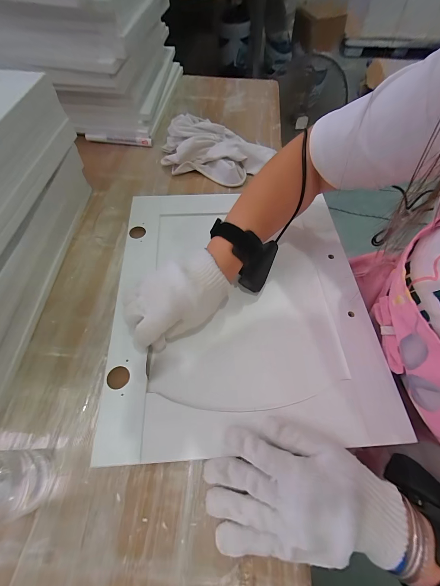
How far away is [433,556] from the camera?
19.7 centimetres

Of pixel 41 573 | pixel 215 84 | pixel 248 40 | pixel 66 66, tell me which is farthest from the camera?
pixel 248 40

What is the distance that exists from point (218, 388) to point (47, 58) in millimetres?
560

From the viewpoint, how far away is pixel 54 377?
0.30 metres

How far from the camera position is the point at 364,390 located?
287mm

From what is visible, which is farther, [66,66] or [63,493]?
[66,66]

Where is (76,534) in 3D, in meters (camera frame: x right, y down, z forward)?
(-0.132, 0.223, 0.229)

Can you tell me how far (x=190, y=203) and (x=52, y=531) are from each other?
0.43 metres

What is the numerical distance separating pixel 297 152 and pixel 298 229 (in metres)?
0.12

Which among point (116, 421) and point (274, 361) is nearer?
point (116, 421)

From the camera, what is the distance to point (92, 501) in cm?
24.1

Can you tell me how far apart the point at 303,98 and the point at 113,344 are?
5.577ft

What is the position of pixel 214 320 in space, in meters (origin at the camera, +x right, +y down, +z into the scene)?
(-0.008, 0.037, 0.329)

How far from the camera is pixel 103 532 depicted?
0.23 metres

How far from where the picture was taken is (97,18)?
355 millimetres

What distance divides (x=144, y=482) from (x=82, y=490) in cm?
6.0

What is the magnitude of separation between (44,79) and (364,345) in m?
0.52

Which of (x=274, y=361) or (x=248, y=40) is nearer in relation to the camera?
(x=274, y=361)

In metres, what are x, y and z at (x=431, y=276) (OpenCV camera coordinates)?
(0.192, -0.015, 0.226)

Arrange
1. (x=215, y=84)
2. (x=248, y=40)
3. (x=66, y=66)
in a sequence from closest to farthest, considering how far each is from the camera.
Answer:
(x=66, y=66) → (x=215, y=84) → (x=248, y=40)

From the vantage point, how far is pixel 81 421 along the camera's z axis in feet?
0.89

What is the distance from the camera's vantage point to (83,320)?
33.6 cm

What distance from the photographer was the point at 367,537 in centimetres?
20.3
